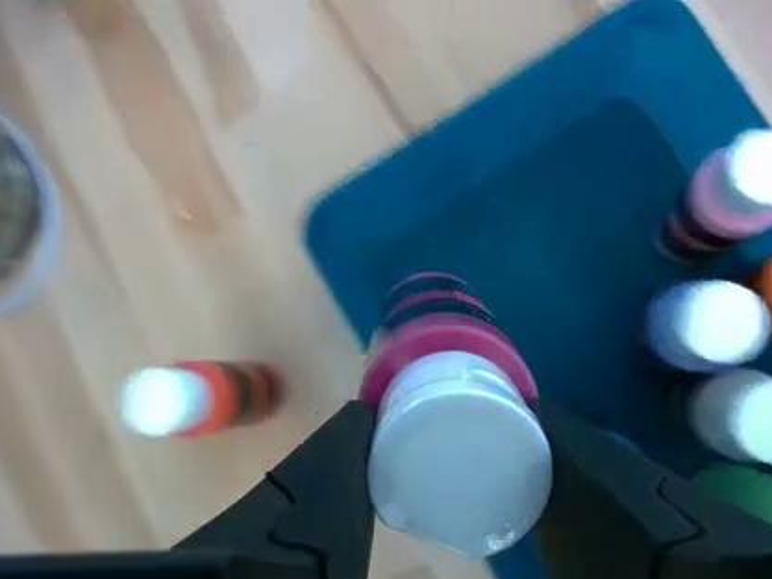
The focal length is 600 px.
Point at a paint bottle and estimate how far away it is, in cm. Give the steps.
Position in the image: (759, 174)
Edge pixels: (709, 155), (762, 231)
Apparent size = √((762 - 709)² + (231 - 155)²) = 93 px
Actual size ≈ 3.4 cm
Depth = focal length × actual size / apparent size = 600 × 3.4 / 93 = 21.9 cm
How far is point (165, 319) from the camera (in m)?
0.347
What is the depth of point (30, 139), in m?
0.373
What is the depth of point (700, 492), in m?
0.071
